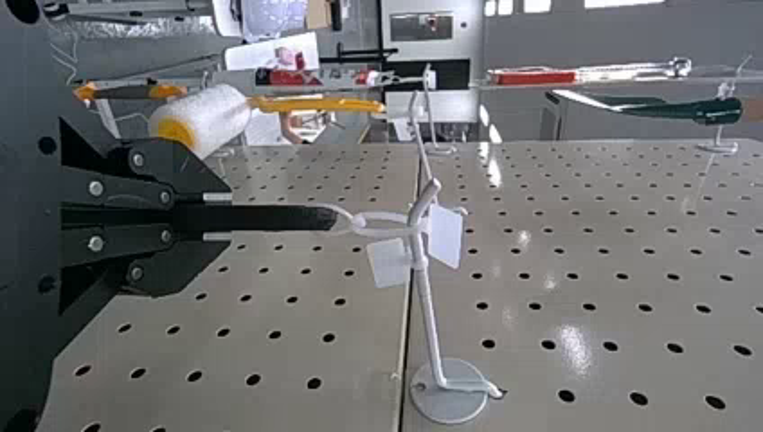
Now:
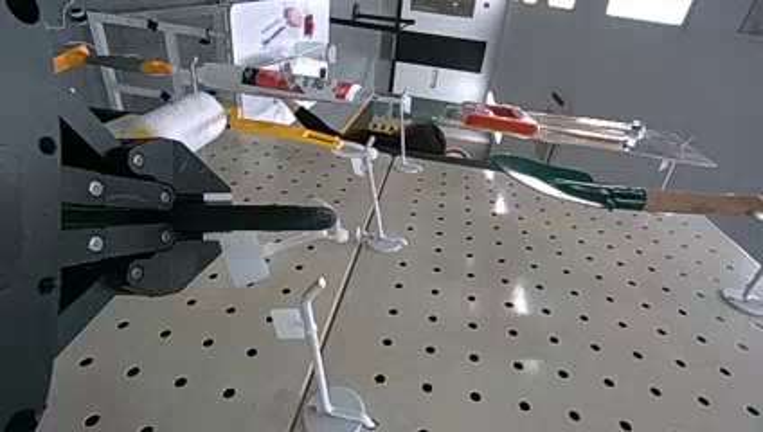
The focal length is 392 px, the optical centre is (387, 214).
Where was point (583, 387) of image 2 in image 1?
[734, 319]
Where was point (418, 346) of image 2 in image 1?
[519, 304]
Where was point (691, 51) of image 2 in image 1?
[679, 25]
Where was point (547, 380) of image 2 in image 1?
[687, 318]
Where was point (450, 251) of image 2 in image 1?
[516, 212]
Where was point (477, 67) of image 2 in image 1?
[465, 84]
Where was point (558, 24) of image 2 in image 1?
[540, 26]
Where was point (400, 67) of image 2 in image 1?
[390, 96]
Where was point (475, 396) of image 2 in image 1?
[611, 346]
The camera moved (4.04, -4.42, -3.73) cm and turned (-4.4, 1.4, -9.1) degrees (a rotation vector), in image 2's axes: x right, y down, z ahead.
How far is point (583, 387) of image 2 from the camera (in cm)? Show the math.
Match in image 1: (734, 319)
Lens distortion: small
Without the rotation = (734, 319) rotated by (4.4, -1.4, 9.1) degrees = (692, 336)
Disparity in x = 692 − 583 = 109 px
Pixels from centre = 692 − 387 = 305 px
Depth = (focal length × move right − pixels from centre × move ahead) / disparity = (392 × 4.04 − 305 × (-3.73)) / 109 = (1583.68 − (-1137.65)) / 109 = 2721.33 / 109 = 25.0 cm
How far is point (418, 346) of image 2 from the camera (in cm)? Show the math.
Match in image 1: (519, 304)
Lens distortion: small
Without the rotation = (519, 304) rotated by (4.4, -1.4, 9.1) degrees = (493, 291)
Disparity in x = 493 − 418 = 75 px
Pixels from centre = 493 − 387 = 106 px
Depth = (focal length × move right − pixels from centre × move ahead) / disparity = (392 × 4.04 − 106 × (-3.73)) / 75 = (1583.68 − (-395.38)) / 75 = 1979.06 / 75 = 26.4 cm
